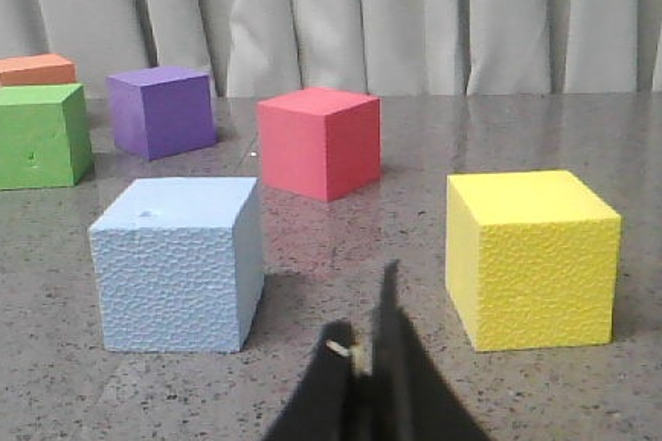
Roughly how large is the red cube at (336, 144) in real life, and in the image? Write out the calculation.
Physical size ≈ 8.1 cm
Endpoints: (261, 144), (379, 144)
Size in the image = 379 - 261 = 118 px
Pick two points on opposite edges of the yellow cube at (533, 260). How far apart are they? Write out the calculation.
Physical size ≈ 8.0 cm
Endpoints: (533, 173), (533, 347)
Size in the image = 347 - 173 = 174 px
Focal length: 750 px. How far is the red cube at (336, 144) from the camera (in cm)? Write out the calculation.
Depth = focal length × physical size / size in the image = 750 × 8.1 / 118 = 51.5 cm
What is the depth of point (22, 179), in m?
0.53
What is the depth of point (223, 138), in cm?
64.3
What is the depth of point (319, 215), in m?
0.47
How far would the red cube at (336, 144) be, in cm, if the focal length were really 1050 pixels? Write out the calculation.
Depth = focal length × physical size / size in the image = 1050 × 8.1 / 118 = 72.1 cm
